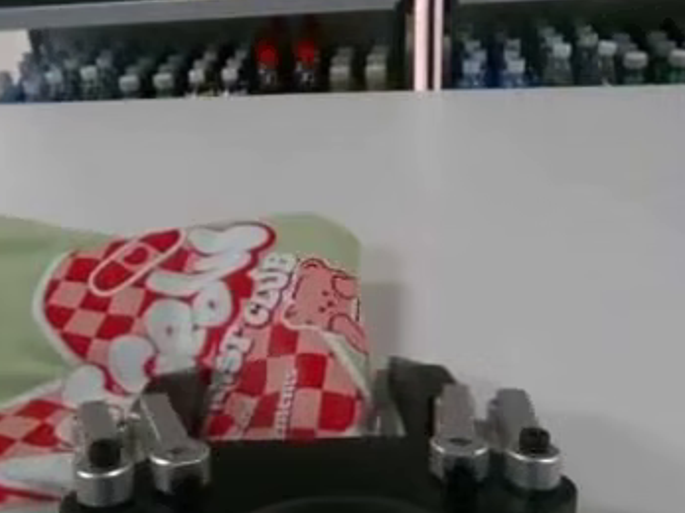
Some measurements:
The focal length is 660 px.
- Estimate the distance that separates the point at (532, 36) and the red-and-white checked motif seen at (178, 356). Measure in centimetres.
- Estimated: 131.6cm.
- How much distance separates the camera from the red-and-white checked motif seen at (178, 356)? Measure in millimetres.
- It's 219mm away.
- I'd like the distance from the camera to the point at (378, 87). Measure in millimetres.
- It's roughly 1286mm from the lens.
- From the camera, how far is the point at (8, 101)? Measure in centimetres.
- 137.5cm from the camera.
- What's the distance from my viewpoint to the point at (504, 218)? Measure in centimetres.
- Somewhere near 32.7cm.
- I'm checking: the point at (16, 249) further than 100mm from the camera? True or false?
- True.
